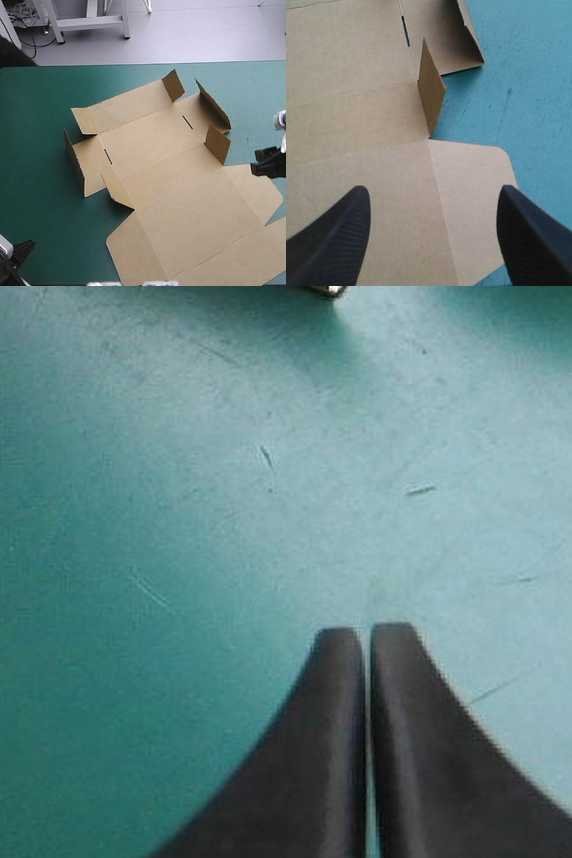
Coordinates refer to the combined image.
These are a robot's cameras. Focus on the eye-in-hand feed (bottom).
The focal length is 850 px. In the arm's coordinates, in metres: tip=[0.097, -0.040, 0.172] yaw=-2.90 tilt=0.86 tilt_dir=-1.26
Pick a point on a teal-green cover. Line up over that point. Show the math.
Teal-green cover: pixel (71, 528)
Going straight down, the gripper lands at: (402, 795)
Offset right in the picture ≈ -0.101 m
Offset up in the picture ≈ 0.086 m
Picture right, in the arm's axes = (cos(yaw), sin(yaw)) = (cos(-2.90), sin(-2.90)) = (-0.971, -0.239)
Picture up, in the arm's axes = (-sin(yaw), cos(yaw)) = (0.239, -0.971)
Move = offset right · picture right + offset up · picture up = -0.101 · (-0.971, -0.239) + 0.086 · (0.239, -0.971) = (0.119, -0.059) m
Target = tip + move = (0.097, -0.040) + (0.119, -0.059) = (0.216, -0.099) m
Distance to move = √(0.119² + (-0.059)²) = 0.133 m
Lined up already (within 0.02 m)? 0.133 ≥ 0.02, so no
